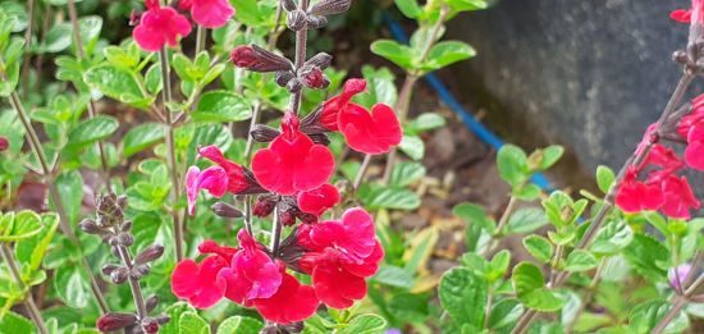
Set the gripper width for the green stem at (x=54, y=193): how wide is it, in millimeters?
3 mm

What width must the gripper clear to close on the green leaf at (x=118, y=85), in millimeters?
10 mm

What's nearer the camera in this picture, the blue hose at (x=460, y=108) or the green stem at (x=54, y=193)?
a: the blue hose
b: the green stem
b

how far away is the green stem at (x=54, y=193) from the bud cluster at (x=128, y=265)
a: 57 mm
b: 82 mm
b

